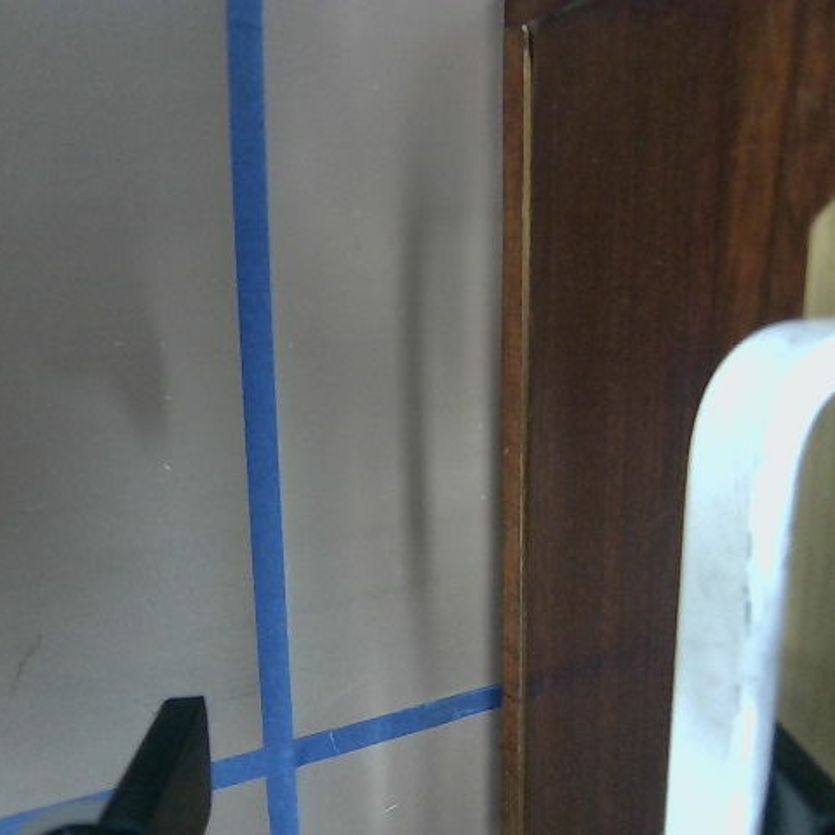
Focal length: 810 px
fingertips to the bent metal handle at (766, 395) - 49 millimeters to the right, 65 millimeters up and 23 millimeters back
